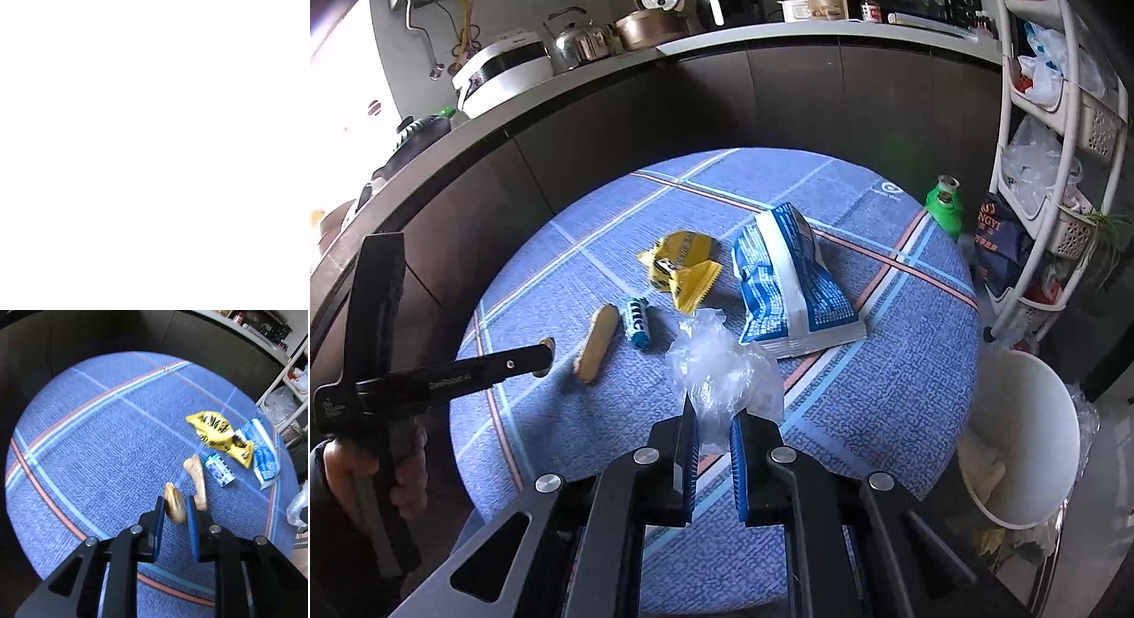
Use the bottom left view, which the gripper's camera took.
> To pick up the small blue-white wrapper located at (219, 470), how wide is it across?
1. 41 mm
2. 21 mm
2.
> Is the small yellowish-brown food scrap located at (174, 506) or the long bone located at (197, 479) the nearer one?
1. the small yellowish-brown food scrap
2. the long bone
1.
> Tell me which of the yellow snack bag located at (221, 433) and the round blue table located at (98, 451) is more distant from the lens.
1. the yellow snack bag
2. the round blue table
1.
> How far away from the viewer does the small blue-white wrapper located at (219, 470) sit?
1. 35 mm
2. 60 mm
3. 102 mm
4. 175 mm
4.
